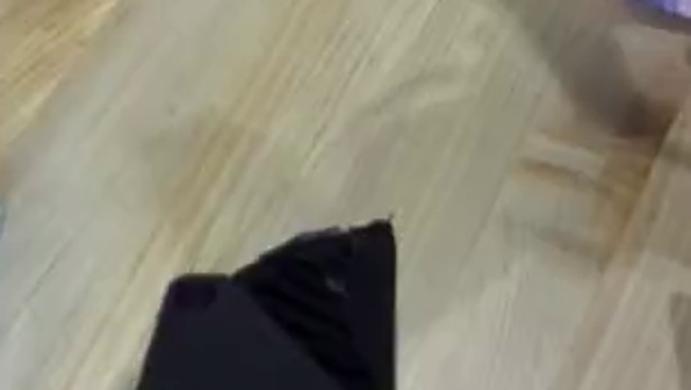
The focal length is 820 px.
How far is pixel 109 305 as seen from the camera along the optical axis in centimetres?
30.9

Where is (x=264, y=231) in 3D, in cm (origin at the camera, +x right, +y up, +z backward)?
(-3.0, -1.4, -31.1)

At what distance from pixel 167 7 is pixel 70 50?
0.04 m

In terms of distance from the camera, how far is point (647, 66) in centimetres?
31.4

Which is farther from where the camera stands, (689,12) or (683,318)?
(689,12)

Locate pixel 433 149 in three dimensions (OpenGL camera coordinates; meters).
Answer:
(0.034, 0.017, -0.314)

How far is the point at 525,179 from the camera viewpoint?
0.30 m

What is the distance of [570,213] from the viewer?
298 mm

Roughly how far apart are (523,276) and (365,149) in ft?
0.25

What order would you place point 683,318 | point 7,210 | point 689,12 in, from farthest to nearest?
point 7,210 → point 689,12 → point 683,318

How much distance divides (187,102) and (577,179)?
15.7 cm

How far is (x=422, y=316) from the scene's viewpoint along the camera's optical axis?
292 mm

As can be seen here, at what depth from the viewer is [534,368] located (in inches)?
11.06

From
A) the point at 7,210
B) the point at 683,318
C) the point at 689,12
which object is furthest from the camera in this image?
the point at 7,210

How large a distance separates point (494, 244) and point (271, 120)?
0.10 metres

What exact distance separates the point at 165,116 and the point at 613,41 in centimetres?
18.1

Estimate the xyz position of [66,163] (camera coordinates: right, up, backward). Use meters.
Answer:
(-0.110, 0.013, -0.332)

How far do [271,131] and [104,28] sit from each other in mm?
89

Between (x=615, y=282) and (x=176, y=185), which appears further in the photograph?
(x=176, y=185)

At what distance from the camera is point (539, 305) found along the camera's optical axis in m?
0.29

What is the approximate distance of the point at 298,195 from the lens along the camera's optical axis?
0.31m

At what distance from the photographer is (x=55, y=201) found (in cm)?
32.7
